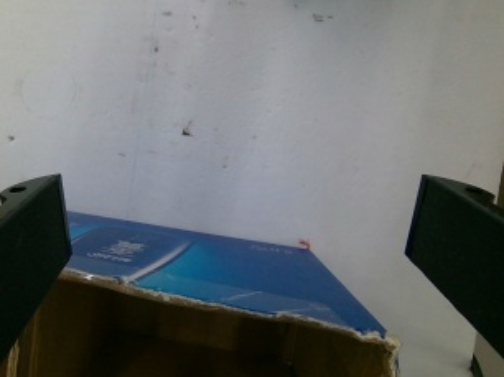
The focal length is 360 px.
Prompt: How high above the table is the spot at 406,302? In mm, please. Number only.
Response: 0

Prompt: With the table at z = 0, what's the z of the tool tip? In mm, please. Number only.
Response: 186

